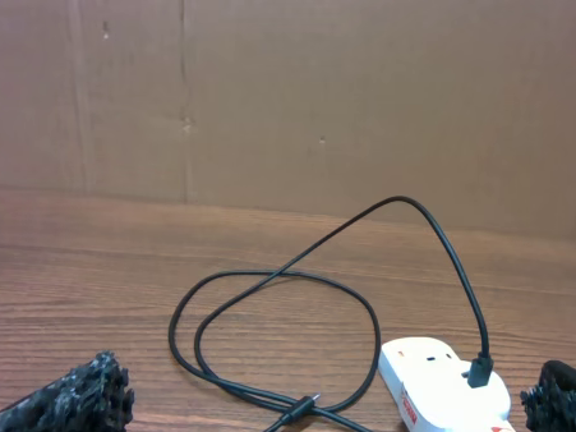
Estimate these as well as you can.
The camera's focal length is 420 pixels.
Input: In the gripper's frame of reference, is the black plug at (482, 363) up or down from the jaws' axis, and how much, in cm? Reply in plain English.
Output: For the arm to point straight at the black plug at (482, 363), its up/down shift in the tool frame is 11.9 centimeters down.
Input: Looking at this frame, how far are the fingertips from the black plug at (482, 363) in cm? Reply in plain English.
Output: The gap between the jaw tips and the black plug at (482, 363) is about 20.2 centimeters.
